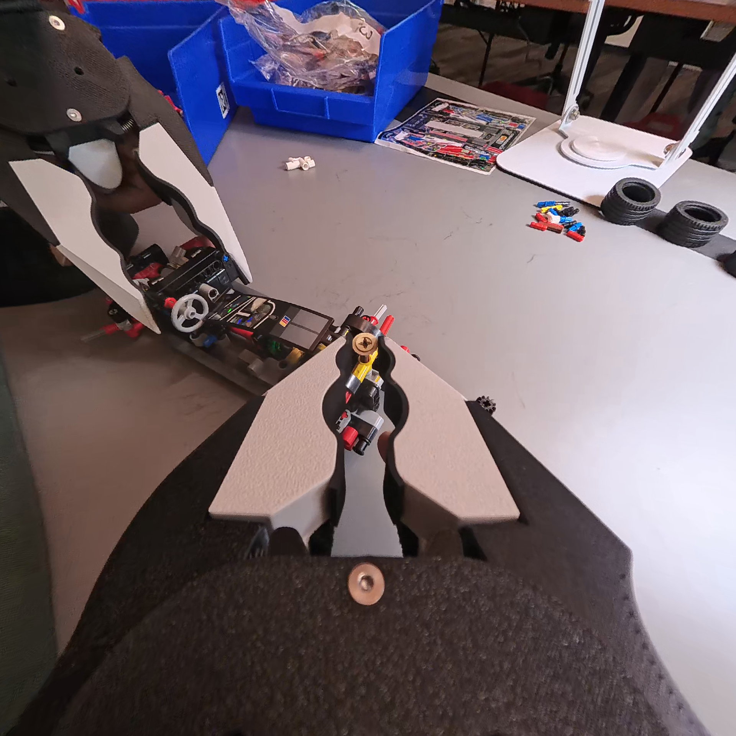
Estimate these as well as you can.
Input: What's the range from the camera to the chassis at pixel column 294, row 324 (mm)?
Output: approximately 165 mm
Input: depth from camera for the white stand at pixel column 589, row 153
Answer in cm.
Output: approximately 37.0 cm
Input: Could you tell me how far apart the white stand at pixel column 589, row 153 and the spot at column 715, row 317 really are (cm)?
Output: approximately 25.2 cm
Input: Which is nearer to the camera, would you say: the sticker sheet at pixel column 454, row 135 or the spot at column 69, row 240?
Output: the spot at column 69, row 240
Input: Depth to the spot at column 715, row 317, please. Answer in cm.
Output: approximately 24.2 cm
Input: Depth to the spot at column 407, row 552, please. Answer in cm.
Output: approximately 15.7 cm
